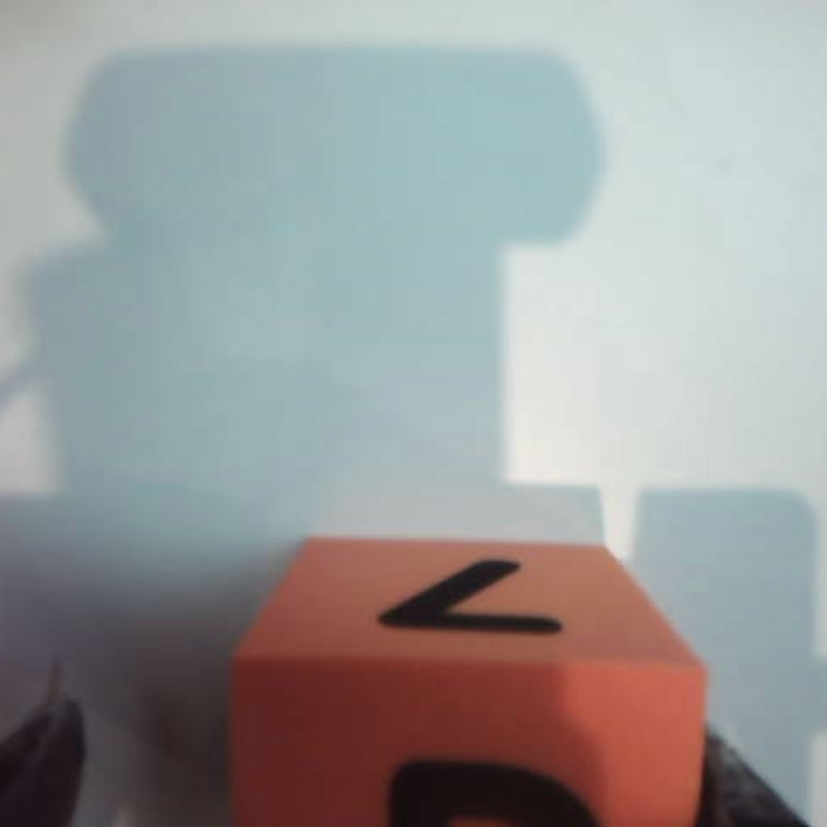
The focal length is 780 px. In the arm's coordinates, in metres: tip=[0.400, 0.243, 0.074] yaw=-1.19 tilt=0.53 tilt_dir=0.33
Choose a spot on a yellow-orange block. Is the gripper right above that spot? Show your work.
Yellow-orange block: at (424, 681)
Spot straight below the gripper: (370, 715)
Gap right in the image ≈ 0.007 m
Gap up in the image ≈ 0.009 m
Image right, in the arm's axes = (cos(yaw), sin(yaw)) = (cos(-1.19), sin(-1.19)) = (0.372, -0.928)
Image up, in the arm's axes = (-sin(yaw), cos(yaw)) = (0.928, 0.372)
Move = gap right × image right + gap up × image up = 0.007 × (0.372, -0.928) + 0.009 × (0.928, 0.372) = (0.011, -0.003) m
Target = tip + move = (0.400, 0.243) + (0.011, -0.003) = (0.411, 0.240) m
Distance to move = √(0.011² + (-0.003)²) = 0.011 m
Lined up (within 0.02 m)? 0.011 < 0.02, so yes
